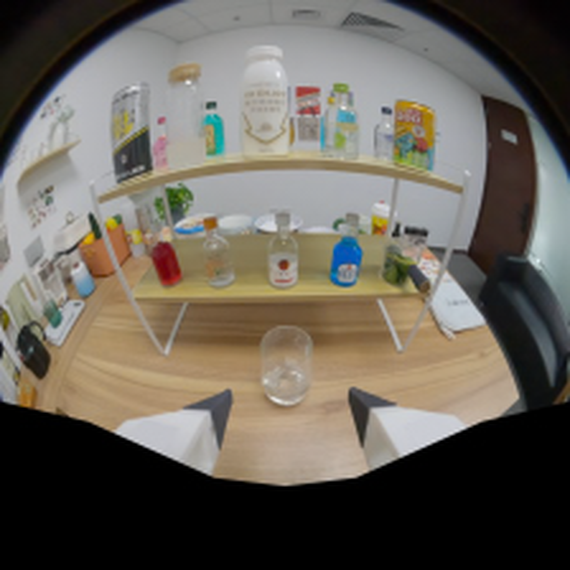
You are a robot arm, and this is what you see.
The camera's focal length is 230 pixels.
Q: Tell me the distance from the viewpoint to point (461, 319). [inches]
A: 16.6in
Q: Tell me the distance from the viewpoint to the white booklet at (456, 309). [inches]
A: 17.7in
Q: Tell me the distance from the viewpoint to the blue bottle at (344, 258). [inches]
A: 10.9in
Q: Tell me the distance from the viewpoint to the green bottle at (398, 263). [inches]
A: 10.9in
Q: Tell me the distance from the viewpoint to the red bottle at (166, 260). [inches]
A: 11.2in
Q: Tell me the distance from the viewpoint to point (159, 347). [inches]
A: 14.5in
